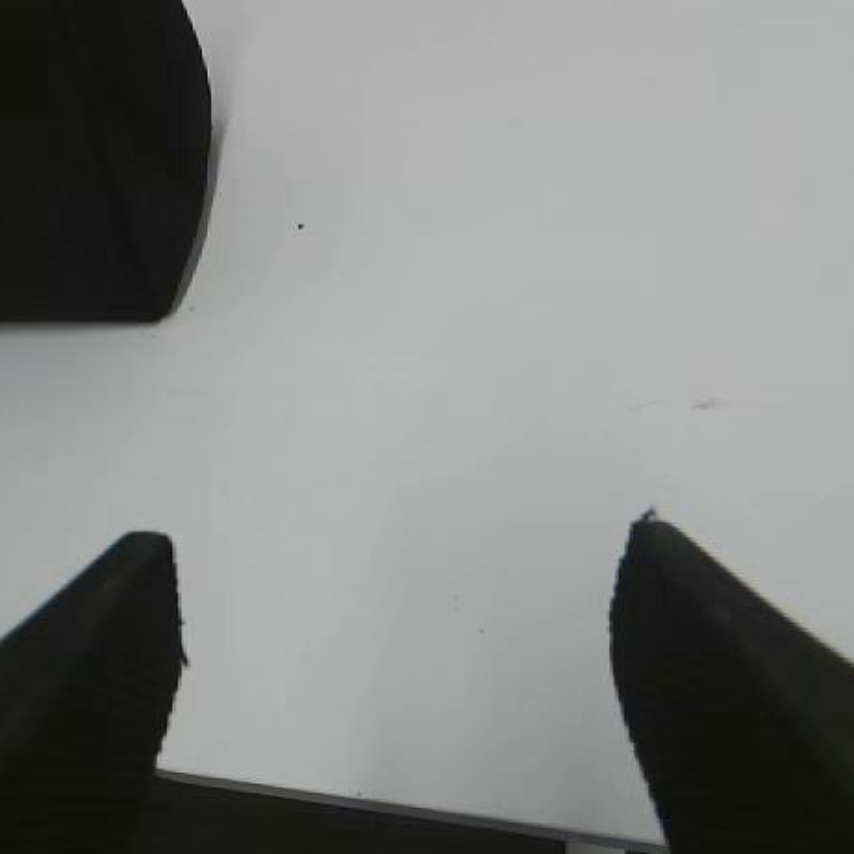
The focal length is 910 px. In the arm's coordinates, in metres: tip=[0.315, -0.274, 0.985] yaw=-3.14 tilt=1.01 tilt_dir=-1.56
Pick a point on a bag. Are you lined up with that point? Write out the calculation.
Bag: at (54, 167)
Spot straight below the gripper: (401, 849)
Error right in the image ≈ -0.134 m
Error up in the image ≈ 0.239 m
Image right, in the arm's axes = (cos(yaw), sin(yaw)) = (cos(-3.14), sin(-3.14)) = (-1.000, -0.002)
Image up, in the arm's axes = (-sin(yaw), cos(yaw)) = (0.002, -1.000)
Move = error right · image right + error up · image up = -0.134 · (-1.000, -0.002) + 0.239 · (0.002, -1.000) = (0.134, -0.239) m
New position = tip + move = (0.315, -0.274) + (0.134, -0.239) = (0.449, -0.513) m
Length of the move = √(0.134² + (-0.239)²) = 0.274 m
Lined up (within 0.02 m)? 0.274 ≥ 0.02, so no
